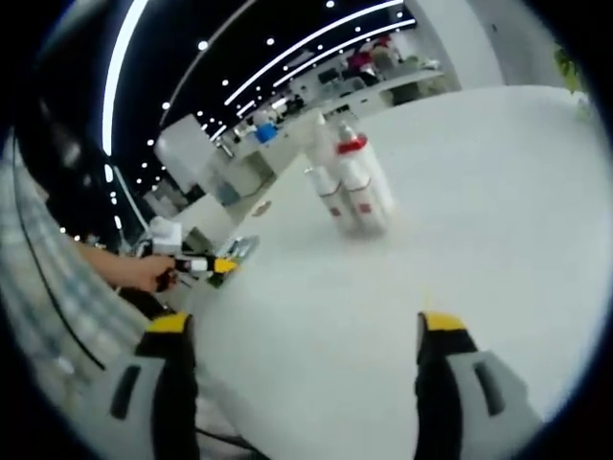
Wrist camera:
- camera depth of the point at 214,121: 15 ft
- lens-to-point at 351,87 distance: 9 ft
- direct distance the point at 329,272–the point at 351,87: 12 ft
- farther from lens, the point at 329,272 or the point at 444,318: the point at 329,272
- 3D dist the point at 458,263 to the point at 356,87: 13 ft
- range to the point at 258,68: 13 ft
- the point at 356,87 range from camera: 10 ft
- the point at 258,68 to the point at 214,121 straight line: 6 ft
